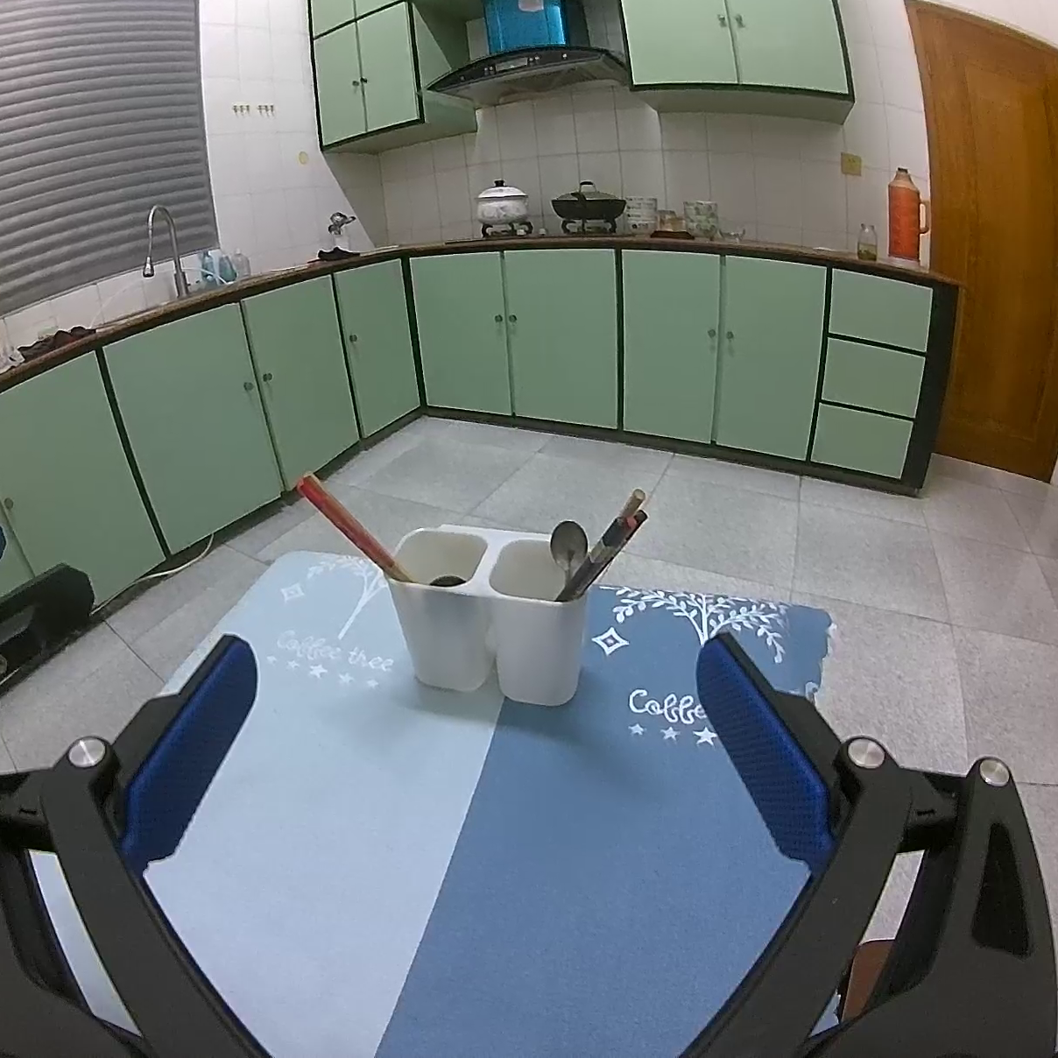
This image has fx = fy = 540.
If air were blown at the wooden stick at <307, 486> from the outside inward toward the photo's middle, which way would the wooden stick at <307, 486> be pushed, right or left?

Right.

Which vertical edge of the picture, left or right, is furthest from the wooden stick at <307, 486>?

Right.

